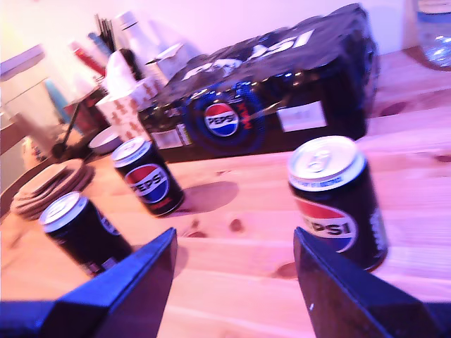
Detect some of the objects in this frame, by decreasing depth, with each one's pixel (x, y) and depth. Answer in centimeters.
white bottle: [144, 50]; 76.5 cm
brown coaster: [88, 173]; 74.7 cm
red pen: [77, 48]; 74.6 cm
brown coaster: [77, 167]; 74.0 cm
tissue box: [121, 113]; 73.8 cm
brown coaster: [37, 184]; 70.8 cm
brown coaster: [27, 211]; 68.3 cm
black pepsi can: [138, 160]; 44.0 cm
black pepsi multipack: [282, 89]; 43.2 cm
black pepsi can: [72, 221]; 37.1 cm
black pepsi can: [330, 183]; 23.3 cm

